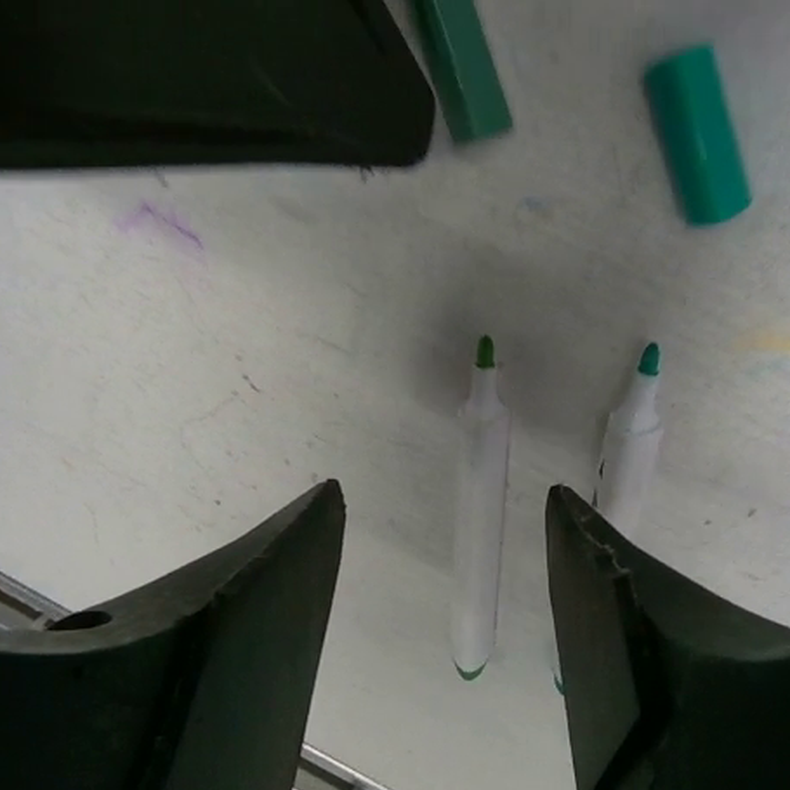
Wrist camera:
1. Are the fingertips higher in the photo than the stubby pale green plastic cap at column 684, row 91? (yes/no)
No.
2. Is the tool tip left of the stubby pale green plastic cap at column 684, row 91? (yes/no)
Yes
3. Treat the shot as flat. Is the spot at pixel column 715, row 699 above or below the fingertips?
The spot at pixel column 715, row 699 appears below the fingertips in the shot.
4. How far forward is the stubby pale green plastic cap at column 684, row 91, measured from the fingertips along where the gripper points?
41 mm from the fingertips.
